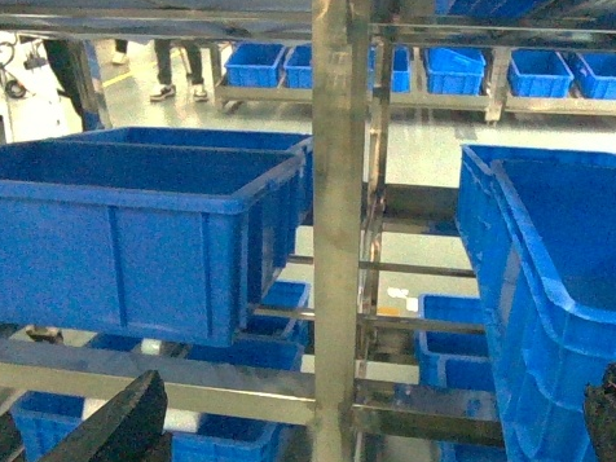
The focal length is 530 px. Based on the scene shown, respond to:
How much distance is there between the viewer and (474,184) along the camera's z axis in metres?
0.81

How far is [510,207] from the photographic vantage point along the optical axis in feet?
1.72

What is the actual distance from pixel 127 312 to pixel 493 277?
1.365ft

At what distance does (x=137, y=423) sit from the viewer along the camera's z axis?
0.09 meters

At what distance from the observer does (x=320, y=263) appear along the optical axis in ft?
1.43

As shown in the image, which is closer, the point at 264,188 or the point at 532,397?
the point at 532,397

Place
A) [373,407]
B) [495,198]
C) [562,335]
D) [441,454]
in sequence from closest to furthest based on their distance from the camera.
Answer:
[562,335]
[373,407]
[495,198]
[441,454]

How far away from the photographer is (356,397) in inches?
20.36

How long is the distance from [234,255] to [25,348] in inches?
10.59

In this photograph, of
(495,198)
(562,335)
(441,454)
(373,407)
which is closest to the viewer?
(562,335)

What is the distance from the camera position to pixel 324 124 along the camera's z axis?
386 millimetres

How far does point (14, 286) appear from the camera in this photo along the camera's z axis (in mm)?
610

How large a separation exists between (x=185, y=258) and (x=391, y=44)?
68.1cm

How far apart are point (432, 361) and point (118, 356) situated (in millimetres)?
653

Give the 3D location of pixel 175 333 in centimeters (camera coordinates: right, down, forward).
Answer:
(-14.7, 11.5, 58.4)

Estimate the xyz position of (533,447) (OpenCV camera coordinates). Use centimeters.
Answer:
(17.2, 16.5, 37.9)

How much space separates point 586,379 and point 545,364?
3.0cm

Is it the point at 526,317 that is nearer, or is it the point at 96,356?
the point at 526,317

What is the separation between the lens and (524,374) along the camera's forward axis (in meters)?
0.39

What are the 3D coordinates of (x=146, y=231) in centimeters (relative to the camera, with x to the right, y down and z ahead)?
(-16.6, 0.1, 55.1)

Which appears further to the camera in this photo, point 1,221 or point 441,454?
point 441,454

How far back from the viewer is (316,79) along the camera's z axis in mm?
373

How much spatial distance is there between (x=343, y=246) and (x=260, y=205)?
0.21 m
